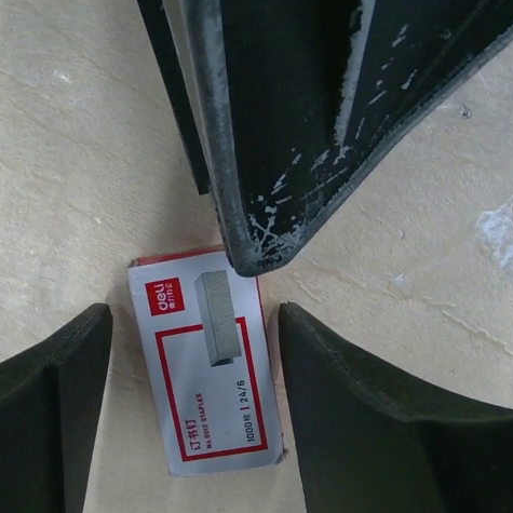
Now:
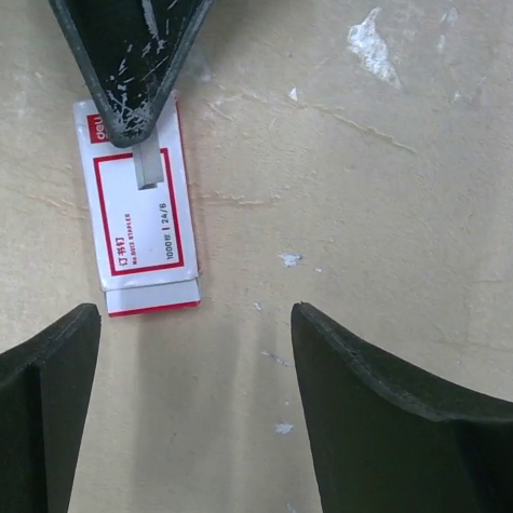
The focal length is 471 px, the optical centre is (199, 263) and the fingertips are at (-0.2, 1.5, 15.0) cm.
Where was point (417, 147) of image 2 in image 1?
out of view
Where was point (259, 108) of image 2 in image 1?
[356, 293]
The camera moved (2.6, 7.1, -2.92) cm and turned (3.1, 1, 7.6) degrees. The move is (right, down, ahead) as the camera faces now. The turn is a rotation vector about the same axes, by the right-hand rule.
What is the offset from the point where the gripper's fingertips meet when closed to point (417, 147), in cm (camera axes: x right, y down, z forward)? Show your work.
Match in image 1: out of view, so can't triangulate
Estimated depth ≈ 18.4 cm
Right of the camera = (x − centre x) × depth / focal length = (417 − 199) × 18.4 / 471 = 8.5 cm
Down from the camera = (y − centre y) × depth / focal length = (147 − 263) × 18.4 / 471 = -4.5 cm
Offset = (right, down, depth) − fingertips = (8.5, -4.5, 18.4) − (-0.2, 1.5, 15.0) = (8.7, -6.0, 3.4) cm
Between the fingers? no
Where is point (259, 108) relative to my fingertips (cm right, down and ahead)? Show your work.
Match in image 1: (356, 293)
Lens distortion: small
With the camera's turn undone = (356, 293) rotated by (-3.1, -1, -7.6) degrees = (352, 298)
Parallax in y = 298 − 108 = 190 px
Pixels from centre = 298 − 263 = 35 px
Depth = (focal length × move down − pixels from centre × move ahead) / parallax = (471 × 7.1 − 35 × (-2.92)) / 190 = (3344.1 − (-102.2)) / 190 = 3446.3 / 190 = 18.1 cm
Right of the camera = (x − centre x) × depth / focal length = (259 − 199) × 18.1 / 471 = 2.3 cm
Down from the camera = (y − centre y) × depth / focal length = (108 − 263) × 18.1 / 471 = -6.0 cm
Offset = (right, down, depth) − fingertips = (2.3, -6.0, 18.1) − (-0.2, 1.5, 15.0) = (2.5, -7.5, 3.1) cm
Between the fingers? no
